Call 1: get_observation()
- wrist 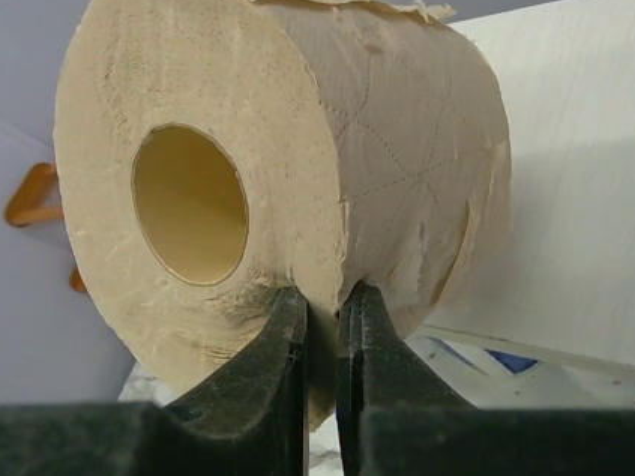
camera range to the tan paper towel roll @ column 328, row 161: 12 cm
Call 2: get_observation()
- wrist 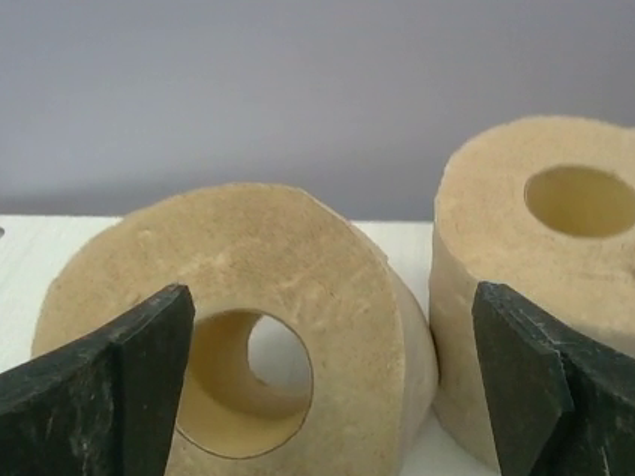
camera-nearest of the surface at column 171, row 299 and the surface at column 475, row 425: the surface at column 171, row 299
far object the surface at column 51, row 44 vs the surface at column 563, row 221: the surface at column 51, row 44
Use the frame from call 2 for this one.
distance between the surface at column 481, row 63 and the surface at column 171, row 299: 26 cm
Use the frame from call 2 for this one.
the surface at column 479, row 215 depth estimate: 21 cm
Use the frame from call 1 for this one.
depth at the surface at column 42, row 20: 61 cm
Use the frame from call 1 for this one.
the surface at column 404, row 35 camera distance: 14 cm
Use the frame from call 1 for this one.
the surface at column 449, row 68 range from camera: 16 cm
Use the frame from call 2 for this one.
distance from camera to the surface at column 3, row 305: 35 cm
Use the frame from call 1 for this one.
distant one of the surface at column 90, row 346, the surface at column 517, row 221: the surface at column 90, row 346
